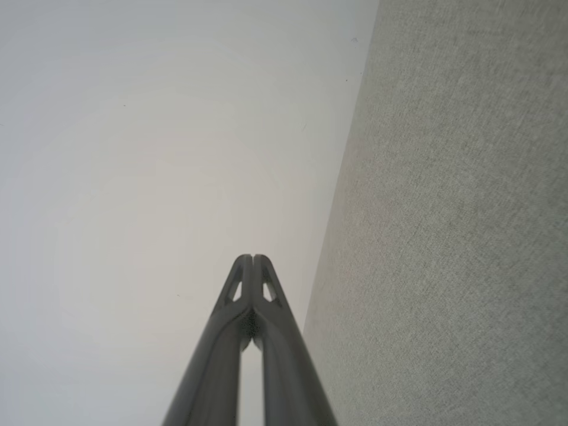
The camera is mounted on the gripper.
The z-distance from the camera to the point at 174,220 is 52.3 centimetres.
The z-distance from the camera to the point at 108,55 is 41.2 centimetres.
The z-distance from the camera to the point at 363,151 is 30.7 centimetres.
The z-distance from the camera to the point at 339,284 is 36.8 centimetres.
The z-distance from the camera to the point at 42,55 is 39.1 centimetres.
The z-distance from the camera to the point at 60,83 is 40.8 centimetres.
